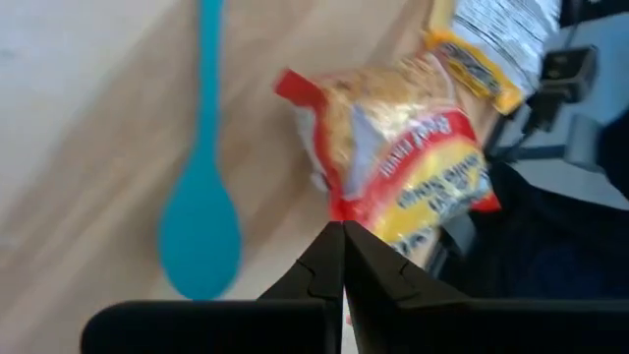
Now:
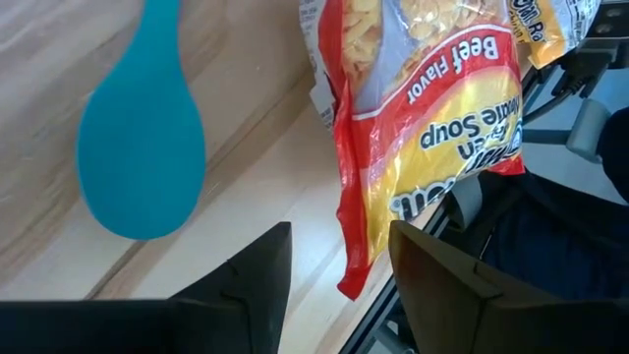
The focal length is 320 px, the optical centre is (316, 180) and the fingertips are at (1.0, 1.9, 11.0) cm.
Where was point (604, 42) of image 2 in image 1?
[557, 85]
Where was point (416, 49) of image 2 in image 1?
[383, 139]
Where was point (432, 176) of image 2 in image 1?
[412, 228]
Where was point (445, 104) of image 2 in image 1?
[414, 173]
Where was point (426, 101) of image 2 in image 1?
[398, 174]
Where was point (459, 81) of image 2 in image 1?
[422, 153]
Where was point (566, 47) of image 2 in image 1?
[523, 95]
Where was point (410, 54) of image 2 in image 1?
[379, 144]
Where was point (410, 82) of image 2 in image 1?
[383, 163]
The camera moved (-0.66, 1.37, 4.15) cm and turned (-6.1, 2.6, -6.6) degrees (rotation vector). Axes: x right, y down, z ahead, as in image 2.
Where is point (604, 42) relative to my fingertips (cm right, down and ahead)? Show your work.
In image 1: (557, 85)
Lens distortion: small
Without the rotation = (557, 85) rotated by (6.1, -2.6, 6.6) degrees = (553, 79)
Parallax in x = 553 - 604 = -51 px
Pixels from centre = 553 - 316 = 237 px
Depth = (focal length × move right - pixels from centre × move ahead) / parallax = (320 × (-0.66) - 237 × 4.15) / (-51) = (-211.2 - 983.55) / (-51) = -1194.75 / (-51) = 23.4 cm
Right of the camera ≈ 21.4 cm
Down from the camera ≈ -10.2 cm
Offset = (right, down, depth) - fingertips = (21.4, -10.2, 23.4) - (1.0, 1.9, 11.0) = (20.4, -12.1, 12.4) cm
Is that point where the fingertips would close? no
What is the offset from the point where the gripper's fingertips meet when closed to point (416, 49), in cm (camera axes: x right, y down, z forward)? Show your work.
In image 1: (383, 139)
Lens distortion: small
Without the rotation = (383, 139) rotated by (6.1, -2.6, 6.6) degrees = (375, 112)
Parallax in y = 112 - 49 = 63 px
Pixels from centre = 112 - 180 = -68 px
Depth = (focal length × move down - pixels from centre × move ahead) / parallax = (320 × 1.37 - (-68) × 4.15) / 63 = (438.4 - (-282.2)) / 63 = 720.6 / 63 = 11.4 cm
Right of the camera = (x - centre x) × depth / focal length = (416 - 316) × 11.4 / 320 = 3.6 cm
Down from the camera = (y - centre y) × depth / focal length = (49 - 180) × 11.4 / 320 = -4.7 cm
Offset = (right, down, depth) - fingertips = (3.6, -4.7, 11.4) - (1.0, 1.9, 11.0) = (2.6, -6.6, 0.4) cm
Is that point where the fingertips would close? no
